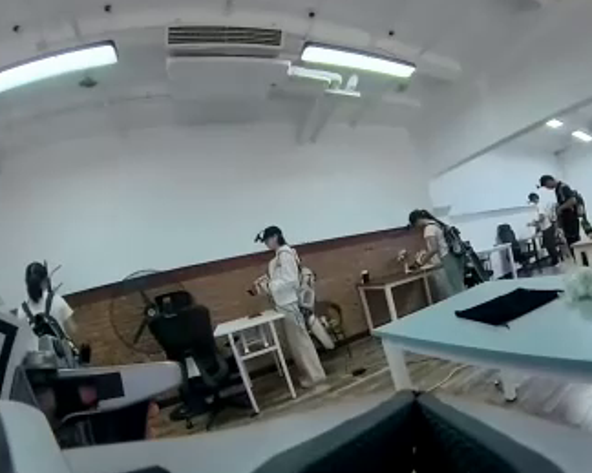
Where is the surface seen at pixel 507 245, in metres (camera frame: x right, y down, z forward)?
(3.623, 0.106, 3.864)

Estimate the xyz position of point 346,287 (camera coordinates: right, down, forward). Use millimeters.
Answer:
(634, 673, 3605)

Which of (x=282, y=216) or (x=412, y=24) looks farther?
(x=282, y=216)

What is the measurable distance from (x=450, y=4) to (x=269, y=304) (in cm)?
385.6

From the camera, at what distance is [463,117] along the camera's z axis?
3.090 metres

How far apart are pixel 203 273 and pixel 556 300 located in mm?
3296

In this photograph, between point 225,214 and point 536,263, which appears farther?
point 536,263

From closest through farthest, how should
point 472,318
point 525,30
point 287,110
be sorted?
point 472,318
point 525,30
point 287,110

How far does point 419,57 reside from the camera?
2.746m

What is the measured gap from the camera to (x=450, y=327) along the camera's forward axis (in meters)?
0.752

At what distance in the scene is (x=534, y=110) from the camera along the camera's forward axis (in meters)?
2.085

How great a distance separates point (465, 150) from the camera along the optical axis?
3.145 meters

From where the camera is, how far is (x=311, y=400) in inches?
83.05

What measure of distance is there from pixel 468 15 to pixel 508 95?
1034 mm

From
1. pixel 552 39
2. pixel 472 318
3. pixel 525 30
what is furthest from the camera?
pixel 525 30

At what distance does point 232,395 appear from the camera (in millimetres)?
2465

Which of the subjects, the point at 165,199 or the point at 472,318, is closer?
the point at 472,318

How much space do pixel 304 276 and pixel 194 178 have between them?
1835 millimetres

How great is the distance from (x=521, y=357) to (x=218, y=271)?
3.235m

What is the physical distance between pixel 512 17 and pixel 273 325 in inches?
162.32

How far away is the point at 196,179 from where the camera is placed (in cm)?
346.3

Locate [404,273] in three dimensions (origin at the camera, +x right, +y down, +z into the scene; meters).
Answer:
(1.416, 0.487, 3.472)

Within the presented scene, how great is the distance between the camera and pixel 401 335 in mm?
862
